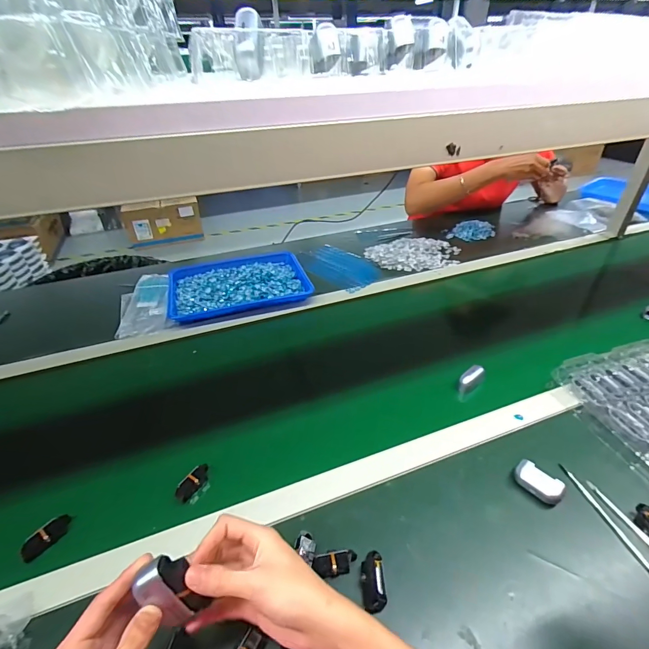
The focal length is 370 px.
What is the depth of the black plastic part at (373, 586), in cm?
41.0
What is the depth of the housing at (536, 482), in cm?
49.8
